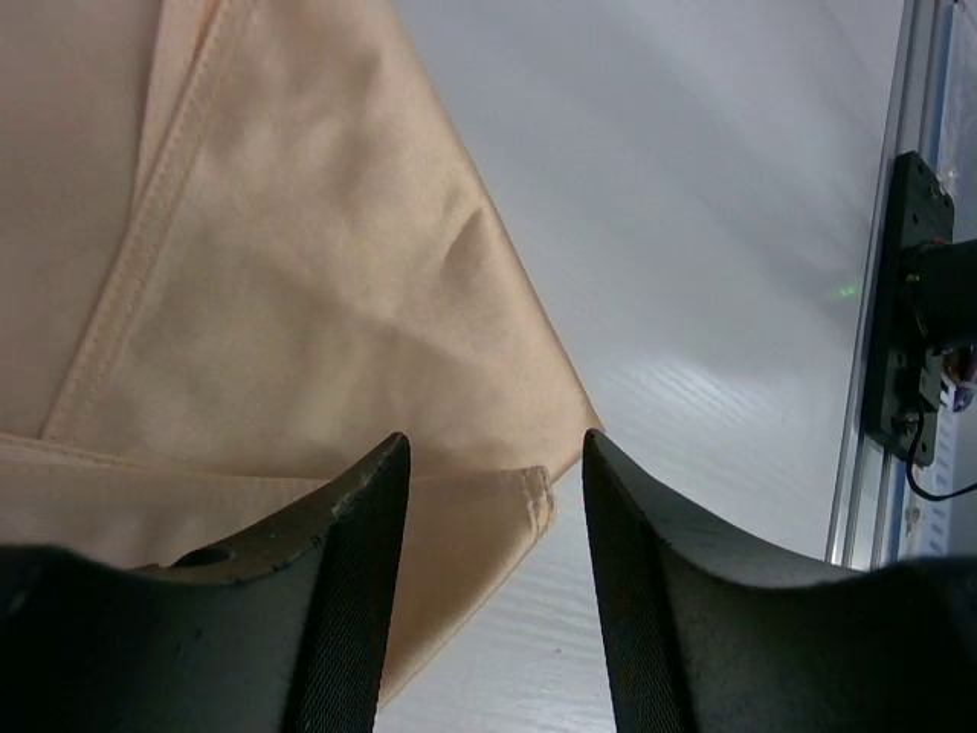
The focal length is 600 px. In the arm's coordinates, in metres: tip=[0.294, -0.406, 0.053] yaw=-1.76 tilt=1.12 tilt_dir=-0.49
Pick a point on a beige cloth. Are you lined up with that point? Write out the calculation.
Beige cloth: pixel (263, 275)
Going straight down, the gripper lands at: (422, 447)
Offset right in the picture ≈ -0.050 m
Offset up in the picture ≈ 0.045 m
Picture right, in the arm's axes = (cos(yaw), sin(yaw)) = (cos(-1.76), sin(-1.76)) = (-0.188, -0.982)
Picture up, in the arm's axes = (-sin(yaw), cos(yaw)) = (0.982, -0.188)
Move = offset right × picture right + offset up × picture up = -0.050 × (-0.188, -0.982) + 0.045 × (0.982, -0.188) = (0.054, 0.041) m
Goal = tip + move = (0.294, -0.406) + (0.054, 0.041) = (0.348, -0.365) m
Distance to move = √(0.054² + 0.041²) = 0.068 m
Lined up (within 0.02 m)? 0.068 ≥ 0.02, so no
